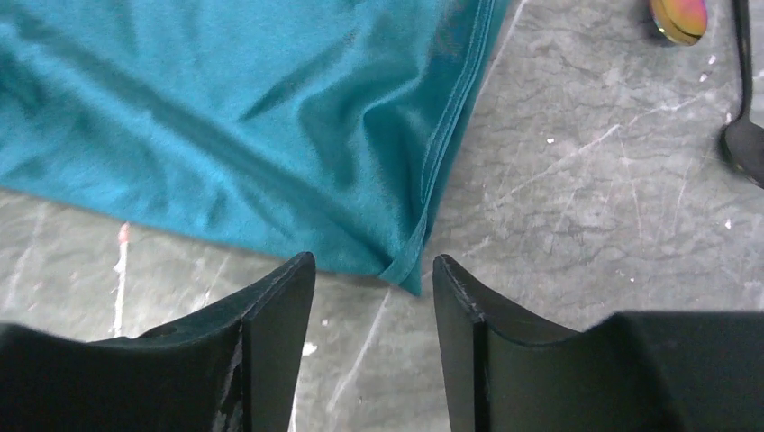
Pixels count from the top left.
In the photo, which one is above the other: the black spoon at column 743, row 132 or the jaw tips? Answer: the black spoon at column 743, row 132
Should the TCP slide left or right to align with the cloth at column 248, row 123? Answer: left
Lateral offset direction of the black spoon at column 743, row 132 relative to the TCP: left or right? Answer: right
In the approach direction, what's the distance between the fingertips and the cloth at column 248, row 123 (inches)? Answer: 2.7 inches
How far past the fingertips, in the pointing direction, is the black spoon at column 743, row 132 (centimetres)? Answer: 11.3 centimetres
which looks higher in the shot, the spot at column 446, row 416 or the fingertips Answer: the fingertips
